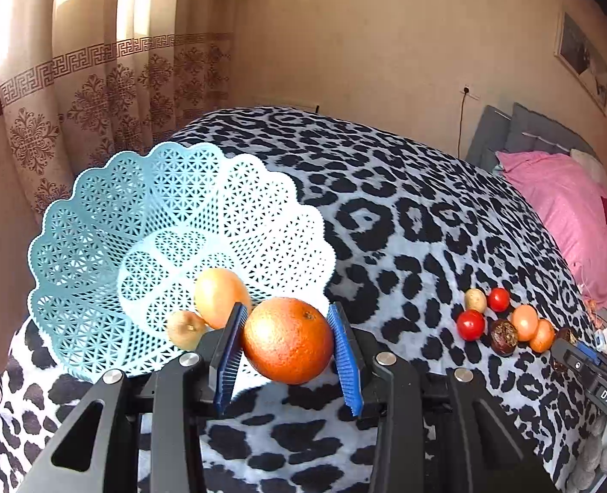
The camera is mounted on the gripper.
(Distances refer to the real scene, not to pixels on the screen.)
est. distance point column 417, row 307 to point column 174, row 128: 1066 mm
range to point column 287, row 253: 211 mm
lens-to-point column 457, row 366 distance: 187 mm
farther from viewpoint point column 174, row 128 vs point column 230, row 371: point column 174, row 128
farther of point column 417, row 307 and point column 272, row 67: point column 272, row 67
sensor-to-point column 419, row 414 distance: 52 mm
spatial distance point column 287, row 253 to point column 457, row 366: 183 mm
